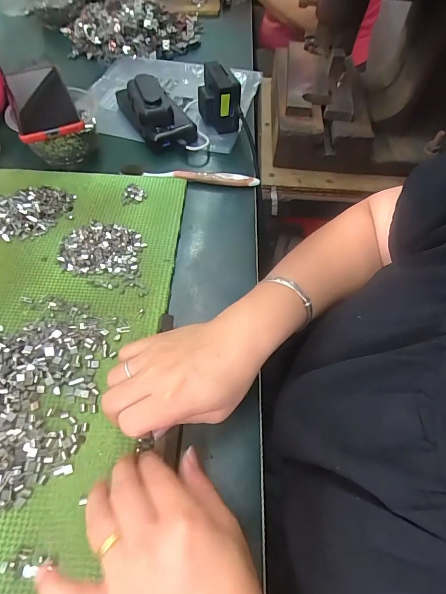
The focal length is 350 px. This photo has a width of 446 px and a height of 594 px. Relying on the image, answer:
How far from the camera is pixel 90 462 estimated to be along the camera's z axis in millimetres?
273

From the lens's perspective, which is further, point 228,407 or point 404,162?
point 404,162

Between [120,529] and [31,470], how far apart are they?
0.110 m

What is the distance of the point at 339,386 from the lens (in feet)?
0.675

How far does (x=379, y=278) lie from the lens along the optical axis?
27.3 centimetres

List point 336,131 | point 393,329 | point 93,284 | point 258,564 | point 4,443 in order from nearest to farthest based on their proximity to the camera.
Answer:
point 393,329, point 258,564, point 4,443, point 93,284, point 336,131

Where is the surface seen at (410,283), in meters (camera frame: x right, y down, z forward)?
(0.124, -0.009, 0.232)

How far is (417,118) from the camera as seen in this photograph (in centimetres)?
50.4

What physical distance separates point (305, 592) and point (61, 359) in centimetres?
24.9

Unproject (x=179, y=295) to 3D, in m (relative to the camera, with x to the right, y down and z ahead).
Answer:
(-0.047, -0.002, 0.373)

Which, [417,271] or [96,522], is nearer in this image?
[96,522]

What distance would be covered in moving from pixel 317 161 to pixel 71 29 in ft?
2.062

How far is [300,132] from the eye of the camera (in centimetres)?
46.7

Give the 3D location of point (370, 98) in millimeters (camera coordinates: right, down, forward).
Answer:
(219, -296, 521)

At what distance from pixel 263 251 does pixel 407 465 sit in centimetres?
45.1

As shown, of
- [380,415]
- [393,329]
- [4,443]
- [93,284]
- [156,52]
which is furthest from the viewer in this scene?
[156,52]

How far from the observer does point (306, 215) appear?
1.677 ft

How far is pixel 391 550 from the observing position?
6.12 inches

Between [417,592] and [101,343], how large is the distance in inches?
10.86

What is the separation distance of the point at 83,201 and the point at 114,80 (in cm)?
34.7

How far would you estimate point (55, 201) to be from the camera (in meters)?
0.426

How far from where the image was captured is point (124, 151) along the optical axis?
53.7 cm

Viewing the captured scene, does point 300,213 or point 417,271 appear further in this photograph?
point 300,213
